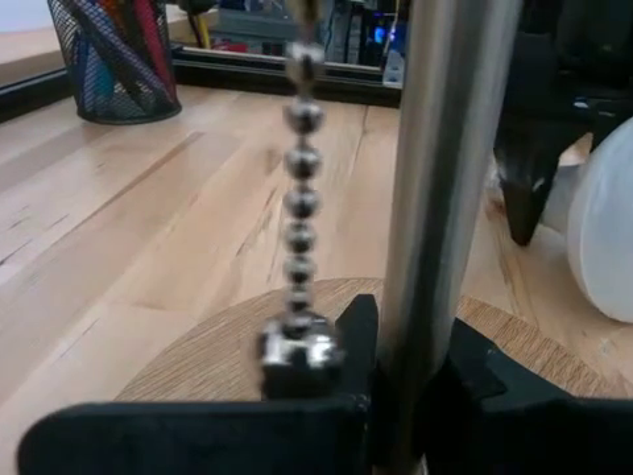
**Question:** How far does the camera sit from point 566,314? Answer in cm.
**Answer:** 19.5

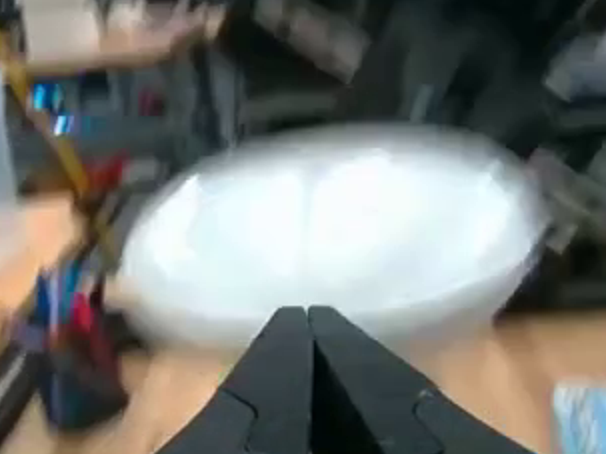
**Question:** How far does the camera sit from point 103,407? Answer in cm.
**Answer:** 57.7

